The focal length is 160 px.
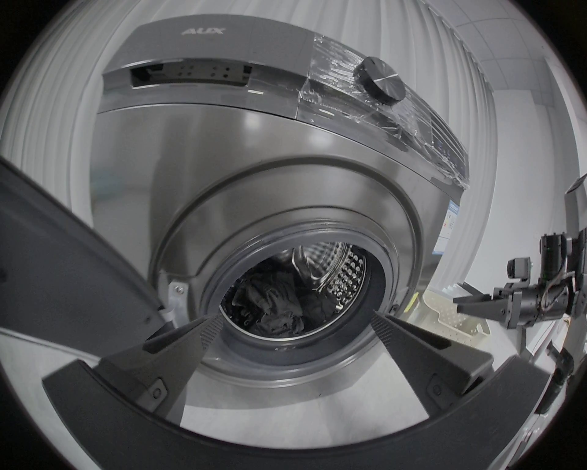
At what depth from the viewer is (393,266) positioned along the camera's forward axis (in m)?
0.234

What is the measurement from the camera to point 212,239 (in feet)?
0.487

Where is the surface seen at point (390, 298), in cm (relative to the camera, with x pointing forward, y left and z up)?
(26.6, -19.1, -12.4)

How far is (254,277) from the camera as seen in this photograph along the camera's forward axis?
441 millimetres

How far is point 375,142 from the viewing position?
0.142 metres

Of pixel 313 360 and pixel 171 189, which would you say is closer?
pixel 171 189

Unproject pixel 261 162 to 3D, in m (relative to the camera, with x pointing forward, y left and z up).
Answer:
(0.130, 0.027, 0.063)

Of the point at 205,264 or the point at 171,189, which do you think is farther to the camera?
the point at 205,264

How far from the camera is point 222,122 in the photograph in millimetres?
108

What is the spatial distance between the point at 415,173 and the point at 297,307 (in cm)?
39.8

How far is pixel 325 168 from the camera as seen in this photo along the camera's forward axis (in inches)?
5.75

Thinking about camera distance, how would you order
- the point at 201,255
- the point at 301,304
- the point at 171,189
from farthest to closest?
the point at 301,304
the point at 201,255
the point at 171,189

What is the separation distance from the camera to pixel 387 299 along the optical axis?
26.3 centimetres

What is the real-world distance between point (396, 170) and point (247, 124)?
0.557 ft

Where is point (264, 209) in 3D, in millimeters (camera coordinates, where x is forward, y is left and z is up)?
(151, 26, 25)

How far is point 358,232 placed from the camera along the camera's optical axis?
186 millimetres

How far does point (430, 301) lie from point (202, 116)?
107.5 centimetres

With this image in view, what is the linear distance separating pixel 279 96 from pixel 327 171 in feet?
0.271

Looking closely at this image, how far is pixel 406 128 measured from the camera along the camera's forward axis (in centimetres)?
13.8

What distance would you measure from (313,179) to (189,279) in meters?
0.172

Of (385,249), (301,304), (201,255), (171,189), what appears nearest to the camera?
(171,189)

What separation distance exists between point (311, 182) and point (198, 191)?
0.346 feet
